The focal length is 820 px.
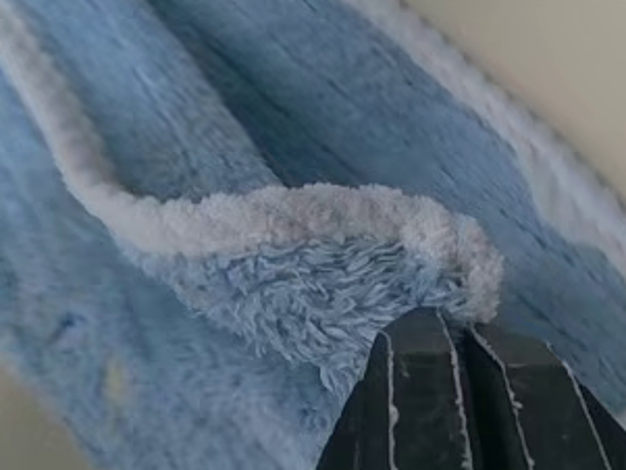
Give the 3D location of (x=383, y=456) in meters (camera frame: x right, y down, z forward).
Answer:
(0.006, 0.018, 0.065)

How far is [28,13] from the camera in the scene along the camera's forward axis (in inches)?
6.61

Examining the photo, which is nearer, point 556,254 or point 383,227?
point 383,227

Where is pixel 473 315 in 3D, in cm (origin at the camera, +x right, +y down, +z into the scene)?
(1.9, 0.9, 9.4)

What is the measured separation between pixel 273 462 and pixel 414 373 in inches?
2.05

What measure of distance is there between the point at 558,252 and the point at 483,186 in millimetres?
19

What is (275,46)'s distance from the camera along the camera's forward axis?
0.174 meters

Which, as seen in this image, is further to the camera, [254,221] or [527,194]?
[527,194]

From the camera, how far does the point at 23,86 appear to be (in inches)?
6.26

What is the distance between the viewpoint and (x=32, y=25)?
0.166 metres

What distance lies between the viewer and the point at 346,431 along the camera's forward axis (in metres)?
0.070

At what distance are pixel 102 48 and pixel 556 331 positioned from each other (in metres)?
0.099

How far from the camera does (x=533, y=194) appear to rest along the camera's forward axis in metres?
0.148

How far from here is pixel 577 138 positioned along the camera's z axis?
0.153 m

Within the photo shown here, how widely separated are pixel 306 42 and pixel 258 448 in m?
0.088

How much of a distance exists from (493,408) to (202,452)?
6.4 centimetres

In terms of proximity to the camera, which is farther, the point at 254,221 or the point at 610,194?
the point at 610,194

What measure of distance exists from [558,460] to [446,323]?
0.026m

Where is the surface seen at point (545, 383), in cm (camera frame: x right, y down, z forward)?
(2.1, 1.3, 7.2)

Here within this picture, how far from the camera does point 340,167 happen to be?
6.34 inches

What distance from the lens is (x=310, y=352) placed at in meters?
0.108
